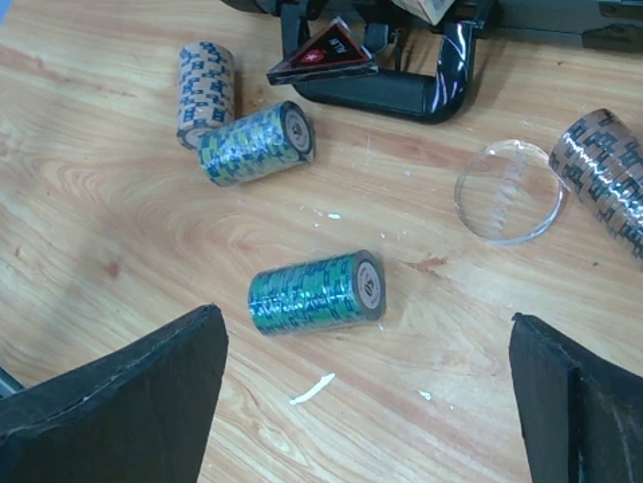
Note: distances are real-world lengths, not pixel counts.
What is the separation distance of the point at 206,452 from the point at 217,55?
10.63 inches

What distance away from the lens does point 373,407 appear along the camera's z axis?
1.035 feet

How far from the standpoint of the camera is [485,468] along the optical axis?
0.898 feet

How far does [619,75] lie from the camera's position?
0.289 m

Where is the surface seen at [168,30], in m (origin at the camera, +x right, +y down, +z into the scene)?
(-0.129, -0.181, 0.512)

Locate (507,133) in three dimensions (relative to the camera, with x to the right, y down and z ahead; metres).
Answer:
(0.105, -0.061, 0.316)

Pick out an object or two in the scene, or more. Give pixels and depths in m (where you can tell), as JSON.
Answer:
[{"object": "brown roll", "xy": [627, 185], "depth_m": 0.236}, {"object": "case handle", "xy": [415, 91], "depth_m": 0.327}, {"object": "tan roll", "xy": [205, 91], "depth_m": 0.409}, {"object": "clear round disc", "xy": [509, 191]}, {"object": "teal roll", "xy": [255, 142], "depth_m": 0.366}, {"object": "green roll", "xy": [316, 293], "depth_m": 0.308}]

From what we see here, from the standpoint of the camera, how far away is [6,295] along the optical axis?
0.531 metres

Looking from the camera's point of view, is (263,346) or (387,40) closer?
(387,40)

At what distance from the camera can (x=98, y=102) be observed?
537 millimetres

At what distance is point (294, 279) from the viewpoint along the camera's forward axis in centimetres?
31.9

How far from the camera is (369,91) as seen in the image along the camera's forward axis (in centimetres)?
34.8

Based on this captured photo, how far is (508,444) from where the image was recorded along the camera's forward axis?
27.1 cm

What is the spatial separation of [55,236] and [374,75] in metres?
0.322

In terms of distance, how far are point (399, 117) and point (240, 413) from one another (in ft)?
0.679

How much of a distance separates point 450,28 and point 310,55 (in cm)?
9.5

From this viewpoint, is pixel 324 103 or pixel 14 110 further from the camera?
pixel 14 110

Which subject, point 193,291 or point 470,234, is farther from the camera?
point 193,291
